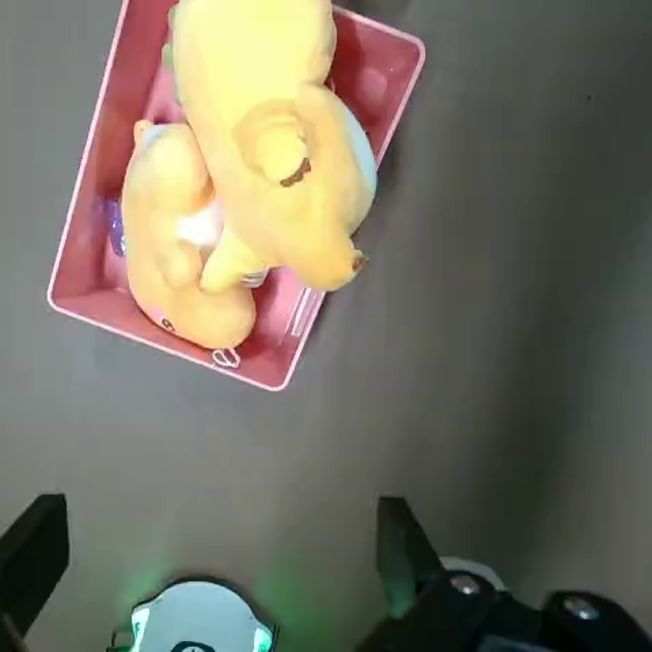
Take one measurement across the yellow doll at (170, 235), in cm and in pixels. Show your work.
Actual size ≈ 21.4 cm
Endpoints: (134, 133), (210, 348)
Apparent size = √((210 − 134)² + (348 − 133)²) = 228 px
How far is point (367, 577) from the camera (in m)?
0.667
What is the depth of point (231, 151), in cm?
36.6
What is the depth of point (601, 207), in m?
0.524
